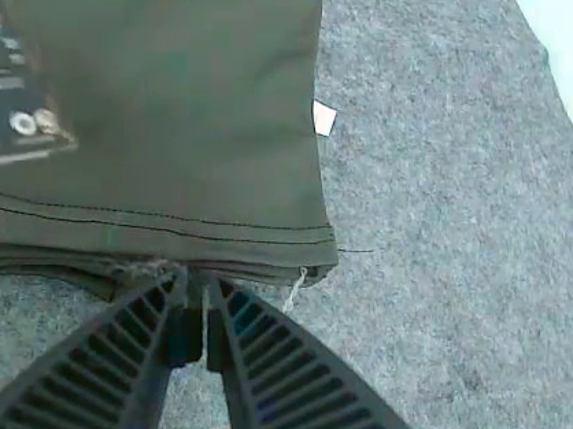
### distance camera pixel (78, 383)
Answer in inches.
around 3.7 in

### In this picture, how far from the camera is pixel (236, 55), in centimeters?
around 28.3 cm

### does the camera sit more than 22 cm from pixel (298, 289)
yes

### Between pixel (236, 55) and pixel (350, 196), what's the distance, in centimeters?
around 9.8 cm

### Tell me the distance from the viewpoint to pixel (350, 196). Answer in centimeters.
around 33.1 cm

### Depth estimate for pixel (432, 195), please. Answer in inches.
around 14.4 in

